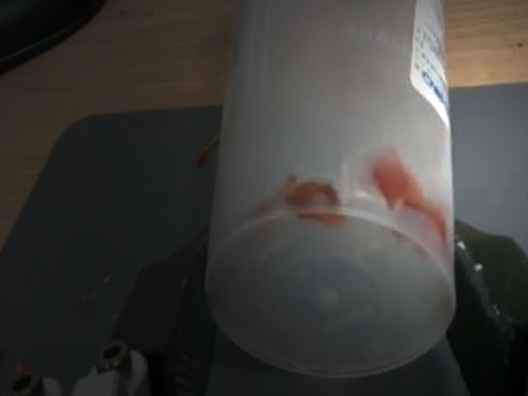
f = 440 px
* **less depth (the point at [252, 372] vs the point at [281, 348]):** the point at [281, 348]
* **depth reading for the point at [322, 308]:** 0.099 meters
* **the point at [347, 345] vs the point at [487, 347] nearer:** the point at [487, 347]
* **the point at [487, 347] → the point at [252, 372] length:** 0.077 meters
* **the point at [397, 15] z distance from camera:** 0.101 meters
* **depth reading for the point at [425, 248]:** 0.086 meters
